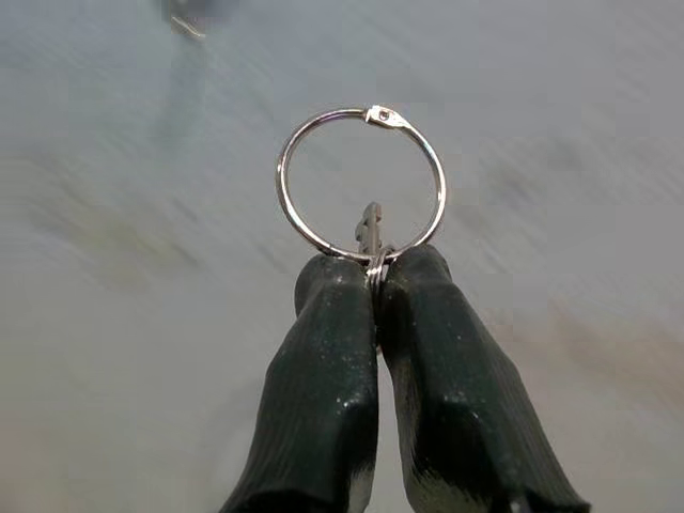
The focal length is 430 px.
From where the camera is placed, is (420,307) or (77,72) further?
(77,72)

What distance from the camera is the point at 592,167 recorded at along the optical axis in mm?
142

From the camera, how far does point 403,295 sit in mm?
78

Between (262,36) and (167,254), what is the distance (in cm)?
11.0

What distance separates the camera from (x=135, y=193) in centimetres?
19.7

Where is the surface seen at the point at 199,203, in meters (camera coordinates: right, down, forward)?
(-0.061, -0.021, 0.189)

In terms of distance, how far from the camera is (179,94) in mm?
168

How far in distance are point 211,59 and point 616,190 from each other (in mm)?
148

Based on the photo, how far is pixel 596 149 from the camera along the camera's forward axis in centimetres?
13.9

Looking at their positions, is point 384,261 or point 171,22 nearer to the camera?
point 384,261

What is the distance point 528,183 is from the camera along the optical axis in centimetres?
15.0

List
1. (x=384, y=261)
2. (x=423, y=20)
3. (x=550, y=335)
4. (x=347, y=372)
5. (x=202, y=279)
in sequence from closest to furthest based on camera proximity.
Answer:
(x=347, y=372) < (x=384, y=261) < (x=423, y=20) < (x=550, y=335) < (x=202, y=279)

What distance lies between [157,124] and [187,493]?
229 millimetres

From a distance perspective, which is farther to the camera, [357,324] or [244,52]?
[244,52]

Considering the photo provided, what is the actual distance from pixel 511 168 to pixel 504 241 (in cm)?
2.8

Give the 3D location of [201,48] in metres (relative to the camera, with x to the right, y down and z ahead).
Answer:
(-0.050, -0.074, 0.158)

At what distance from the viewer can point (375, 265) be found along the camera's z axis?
9.5 cm

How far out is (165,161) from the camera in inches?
7.25

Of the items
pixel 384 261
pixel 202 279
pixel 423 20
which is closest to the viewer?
pixel 384 261

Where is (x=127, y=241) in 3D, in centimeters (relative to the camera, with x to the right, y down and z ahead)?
(-10.3, -0.5, 21.0)

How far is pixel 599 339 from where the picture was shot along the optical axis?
16.7 centimetres

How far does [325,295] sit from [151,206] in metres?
0.151

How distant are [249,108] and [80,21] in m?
0.074
